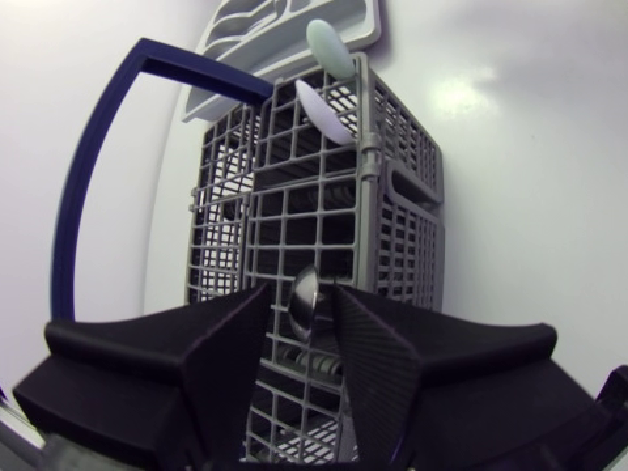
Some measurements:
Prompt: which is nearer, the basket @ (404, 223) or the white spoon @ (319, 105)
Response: the white spoon

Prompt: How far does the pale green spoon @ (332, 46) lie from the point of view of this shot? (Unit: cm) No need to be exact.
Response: 11 centimeters

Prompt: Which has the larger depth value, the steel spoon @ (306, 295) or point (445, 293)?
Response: point (445, 293)

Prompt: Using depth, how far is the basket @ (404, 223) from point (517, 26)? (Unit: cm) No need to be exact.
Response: 22 centimeters

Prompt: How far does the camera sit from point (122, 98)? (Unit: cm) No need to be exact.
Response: 10 centimeters

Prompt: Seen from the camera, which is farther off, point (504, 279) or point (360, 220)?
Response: point (504, 279)

